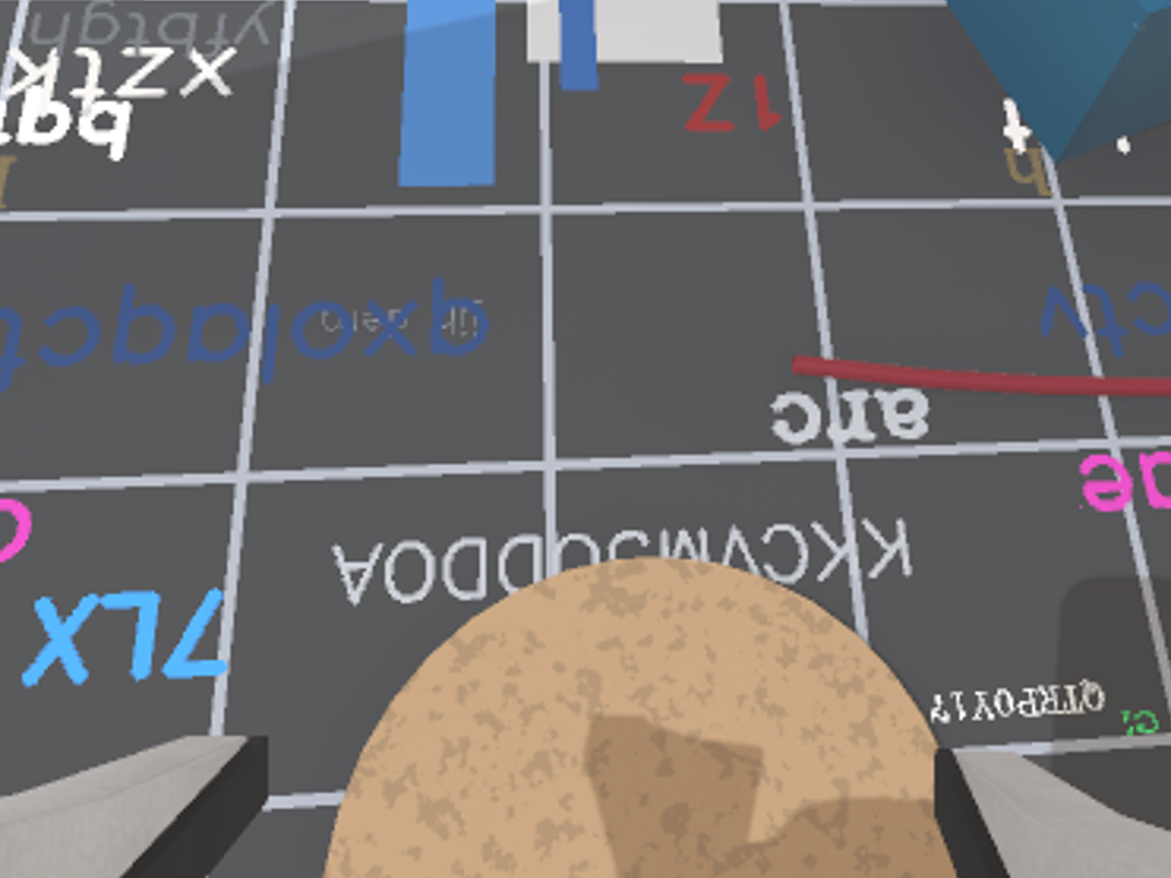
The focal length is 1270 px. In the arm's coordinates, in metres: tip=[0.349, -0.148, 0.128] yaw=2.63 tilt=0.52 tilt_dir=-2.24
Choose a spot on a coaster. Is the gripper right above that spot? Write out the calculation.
Coaster: pixel (645, 819)
Where the gripper would land: (590, 836)
Offset right in the image ≈ 0.008 m
Offset up in the image ≈ 0.002 m
Image right, in the arm's axes = (cos(yaw), sin(yaw)) = (cos(2.63), sin(2.63)) = (-0.872, 0.490)
Image up, in the arm's axes = (-sin(yaw), cos(yaw)) = (-0.490, -0.872)
Move = offset right × image right + offset up × image up = 0.008 × (-0.872, 0.490) + 0.002 × (-0.490, -0.872) = (-0.008, 0.002) m
New position = tip + move = (0.349, -0.148) + (-0.008, 0.002) = (0.341, -0.146) m
Distance to move = √((-0.008)² + 0.002²) = 0.008 m
Lined up (within 0.02 m)? 0.008 < 0.02, so yes
